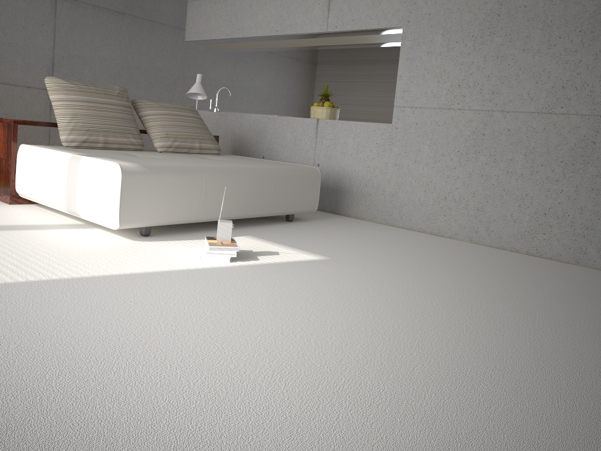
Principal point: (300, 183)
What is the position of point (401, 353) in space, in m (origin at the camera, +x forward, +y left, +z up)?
(2.04, -0.40, -0.67)

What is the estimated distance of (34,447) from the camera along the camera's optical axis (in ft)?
4.14

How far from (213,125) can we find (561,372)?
5.56 metres

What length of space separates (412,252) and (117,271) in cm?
223

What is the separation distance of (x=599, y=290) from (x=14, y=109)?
659 centimetres

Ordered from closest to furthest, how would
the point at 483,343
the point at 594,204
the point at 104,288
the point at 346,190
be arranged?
the point at 483,343
the point at 104,288
the point at 594,204
the point at 346,190

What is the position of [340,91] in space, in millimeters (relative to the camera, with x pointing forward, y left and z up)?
(10585, -808, 1877)

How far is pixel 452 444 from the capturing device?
1.45 meters

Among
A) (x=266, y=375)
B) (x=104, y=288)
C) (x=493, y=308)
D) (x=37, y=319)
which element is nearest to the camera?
(x=266, y=375)

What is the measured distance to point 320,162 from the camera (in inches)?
227

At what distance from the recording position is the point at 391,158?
520 cm

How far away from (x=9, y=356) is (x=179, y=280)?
1051 mm

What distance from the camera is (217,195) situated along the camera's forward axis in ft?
13.1

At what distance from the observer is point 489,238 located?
15.0 ft

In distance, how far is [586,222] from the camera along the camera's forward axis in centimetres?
409

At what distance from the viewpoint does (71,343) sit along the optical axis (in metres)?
1.85

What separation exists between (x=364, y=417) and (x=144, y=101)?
436cm

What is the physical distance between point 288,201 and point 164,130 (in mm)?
1446

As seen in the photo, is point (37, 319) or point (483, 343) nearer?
point (37, 319)

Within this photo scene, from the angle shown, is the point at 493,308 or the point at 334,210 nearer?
the point at 493,308

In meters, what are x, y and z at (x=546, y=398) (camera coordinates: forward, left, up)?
(1.78, -0.85, -0.74)

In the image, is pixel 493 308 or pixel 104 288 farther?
pixel 493 308

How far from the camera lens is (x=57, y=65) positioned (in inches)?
270
